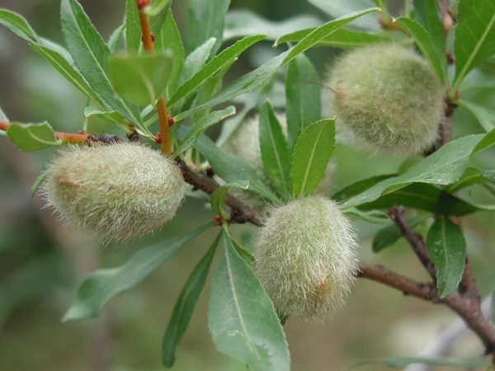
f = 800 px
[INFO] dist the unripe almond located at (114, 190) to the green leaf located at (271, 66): 3.4 cm
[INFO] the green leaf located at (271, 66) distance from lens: 13.9 cm
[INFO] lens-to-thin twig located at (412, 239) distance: 17.0 cm
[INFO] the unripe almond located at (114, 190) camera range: 13.5 cm
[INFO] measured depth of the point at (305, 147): 14.6 cm
